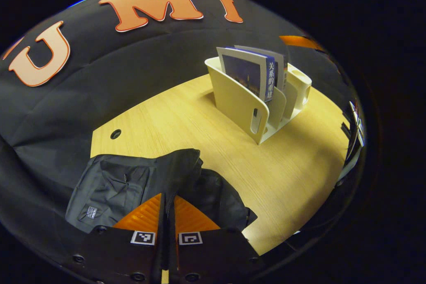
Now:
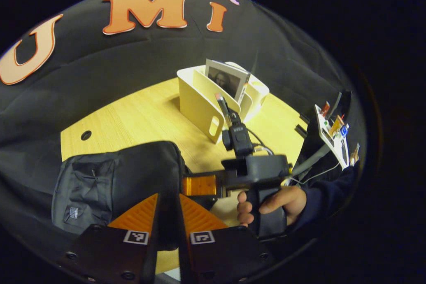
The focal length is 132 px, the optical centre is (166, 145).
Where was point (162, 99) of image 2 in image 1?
[196, 95]
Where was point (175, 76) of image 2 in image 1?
[206, 69]
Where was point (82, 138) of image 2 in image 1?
[112, 136]
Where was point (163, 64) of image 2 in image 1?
[191, 58]
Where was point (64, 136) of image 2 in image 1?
[95, 134]
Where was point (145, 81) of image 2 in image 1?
[177, 77]
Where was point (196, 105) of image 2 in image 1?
[231, 96]
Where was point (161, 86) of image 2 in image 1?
[195, 81]
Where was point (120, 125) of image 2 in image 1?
[151, 123]
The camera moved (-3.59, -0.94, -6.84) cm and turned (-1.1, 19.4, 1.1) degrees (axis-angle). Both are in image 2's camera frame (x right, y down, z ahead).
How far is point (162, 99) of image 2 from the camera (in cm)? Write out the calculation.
Same point in image 1: (196, 95)
Lens distortion: too large to triangulate
Depth ≈ 60.3 cm
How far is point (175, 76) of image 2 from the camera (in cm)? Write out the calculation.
Same point in image 1: (206, 69)
Lens distortion: too large to triangulate
Depth ≈ 70.9 cm
